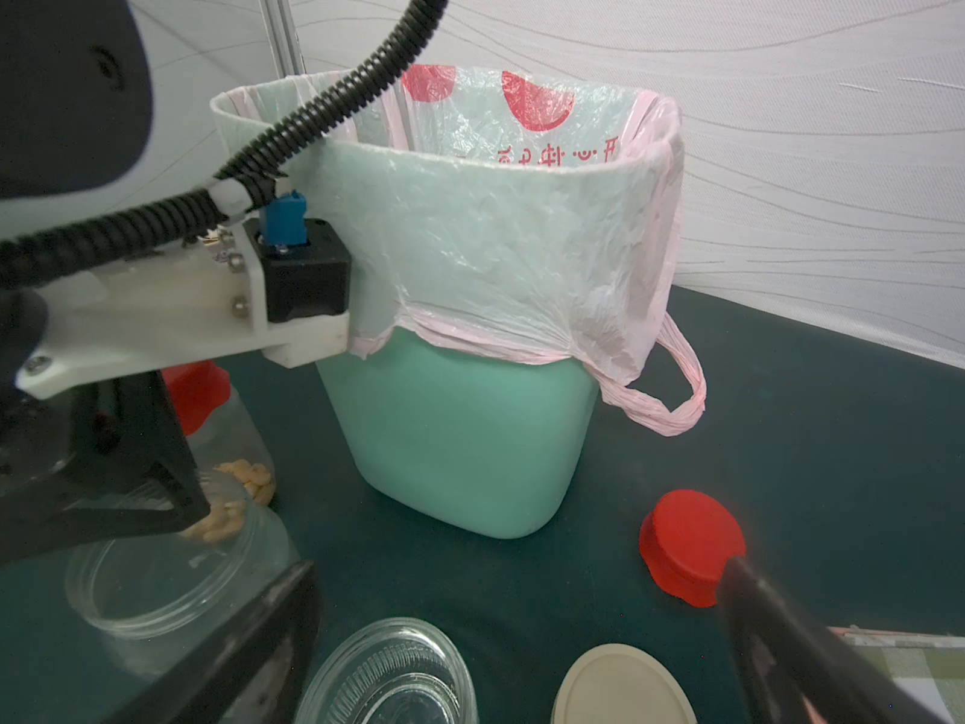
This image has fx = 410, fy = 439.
Prompt: Which side of the fingers is the round beige lid seen at (620, 687) on, and how far over (millimeters)?
Response: 59 mm to the right, roughly.

Prompt: How far off are the gripper fingertips from the red cap seen at (689, 536) (millimeters)?
Response: Around 239 mm, I'd say.

Prompt: Give the along-axis distance from the fingertip plane to the round beige lid seen at (620, 687). [millimeters]
Response: That'd be 67 mm.

